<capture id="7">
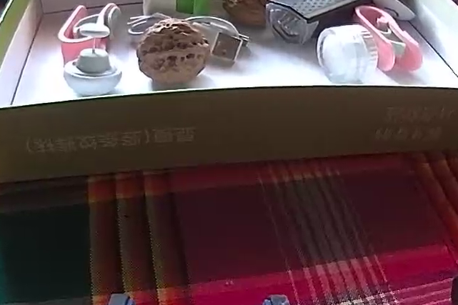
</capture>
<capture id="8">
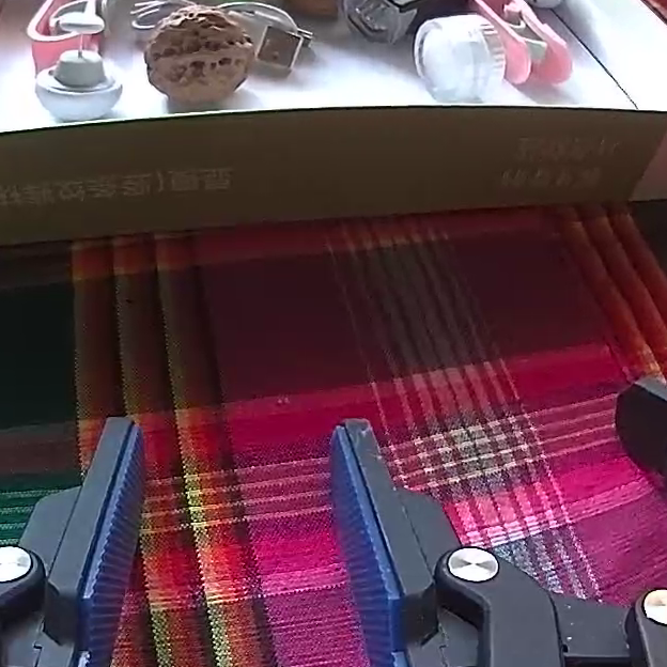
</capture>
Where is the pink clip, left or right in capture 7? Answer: Right
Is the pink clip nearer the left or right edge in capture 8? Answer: Right
